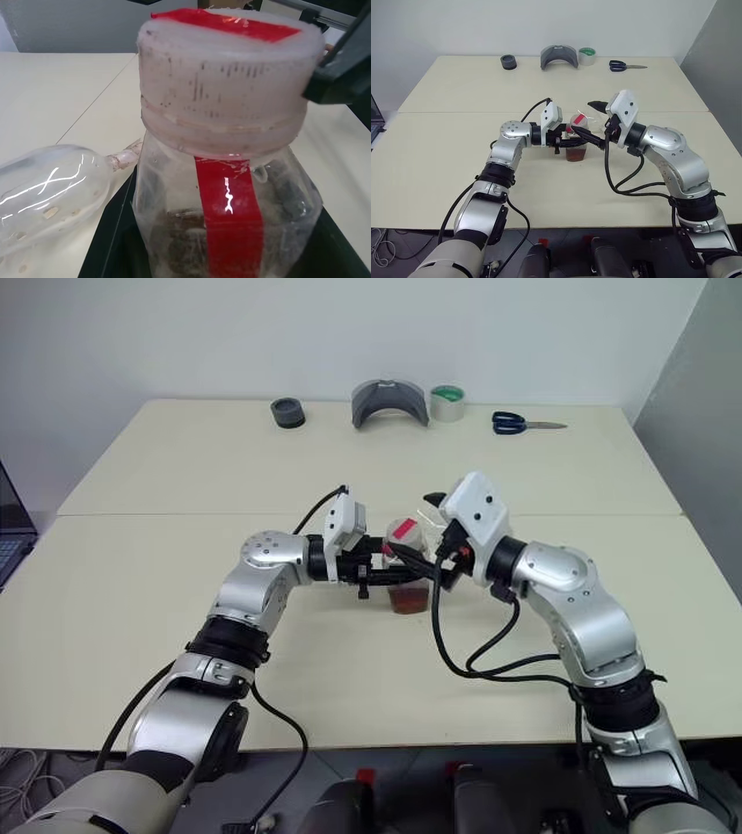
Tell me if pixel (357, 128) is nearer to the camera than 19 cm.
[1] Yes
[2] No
[2] No
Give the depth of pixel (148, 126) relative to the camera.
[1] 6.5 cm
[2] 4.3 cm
[1] 6.5 cm
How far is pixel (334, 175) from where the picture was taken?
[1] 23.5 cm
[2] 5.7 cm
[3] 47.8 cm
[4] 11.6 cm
[1] 23.5 cm
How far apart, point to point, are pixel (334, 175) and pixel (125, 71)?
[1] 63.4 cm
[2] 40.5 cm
[2] 40.5 cm
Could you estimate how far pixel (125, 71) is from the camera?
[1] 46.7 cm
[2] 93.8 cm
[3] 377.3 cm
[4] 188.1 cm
[1] 46.7 cm
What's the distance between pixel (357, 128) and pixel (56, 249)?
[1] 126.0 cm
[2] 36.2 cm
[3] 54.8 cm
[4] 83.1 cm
[2] 36.2 cm
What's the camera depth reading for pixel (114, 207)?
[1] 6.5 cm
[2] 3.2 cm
[1] 6.5 cm
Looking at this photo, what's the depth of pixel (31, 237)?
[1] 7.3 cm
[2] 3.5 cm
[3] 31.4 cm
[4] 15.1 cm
[4] 15.1 cm
